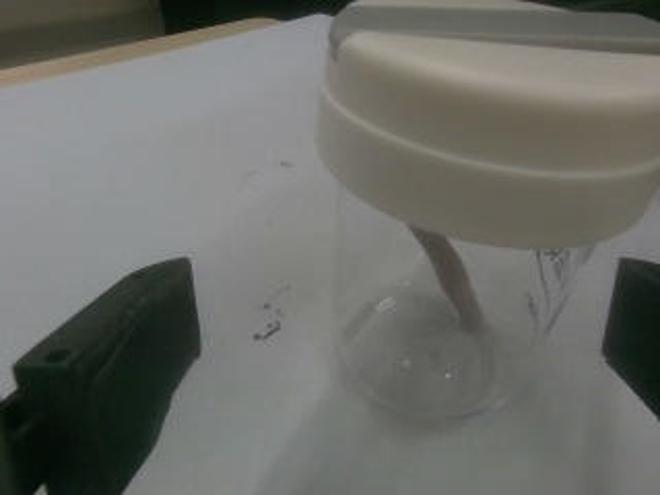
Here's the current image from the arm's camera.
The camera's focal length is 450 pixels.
**how far behind the point at (308,225), depth-wise, is the point at (227,170)? Reply in plain English.**
The point at (227,170) sits 3.7 centimeters further back.

**What is the Euclidean distance between the point at (496,163) and the jar @ (493,194)? Reply in plain English.**
They're about 0.6 centimeters apart.

**What's the distance between the point at (440,326) and the point at (308,225)? Reply in plain English.**
I'd say 8.7 centimeters.

**Is the point at (557,137) located more distant from the camera compared to the point at (258,91)? Return a boolean.**
false

